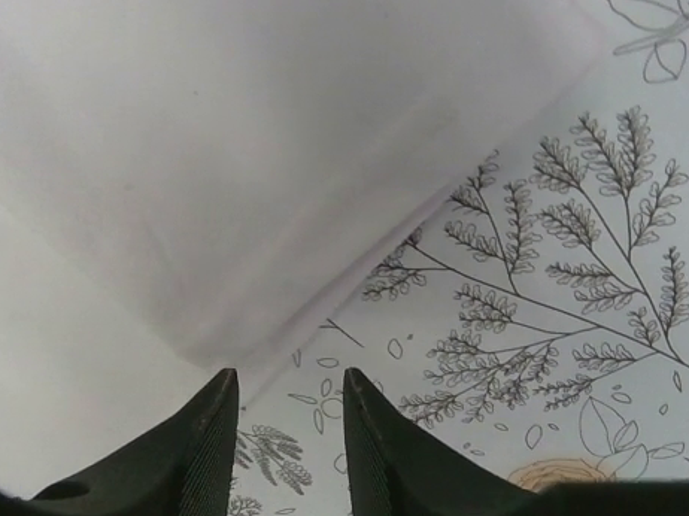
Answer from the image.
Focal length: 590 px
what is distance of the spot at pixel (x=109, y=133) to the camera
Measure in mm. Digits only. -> 147
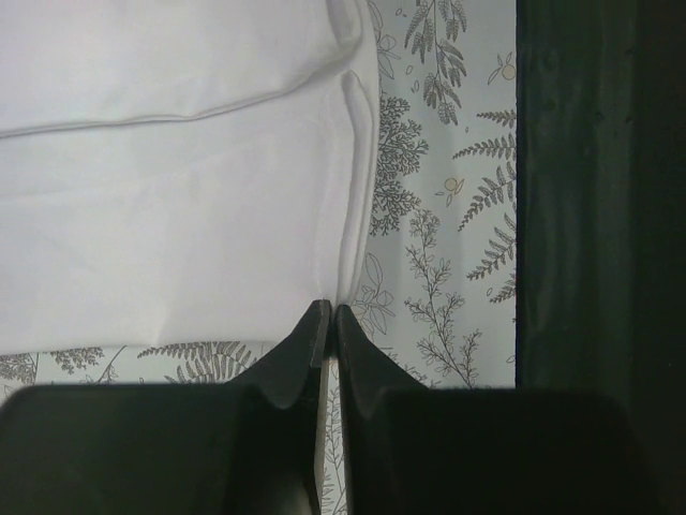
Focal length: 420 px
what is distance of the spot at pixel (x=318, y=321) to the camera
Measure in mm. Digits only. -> 120
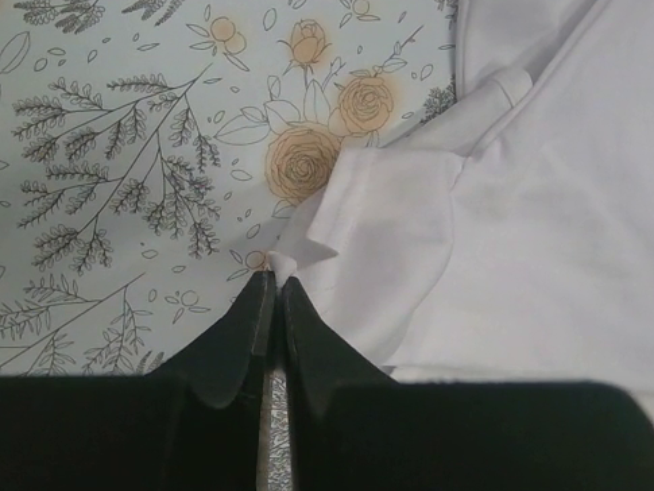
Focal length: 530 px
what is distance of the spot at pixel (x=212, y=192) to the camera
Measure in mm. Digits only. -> 243
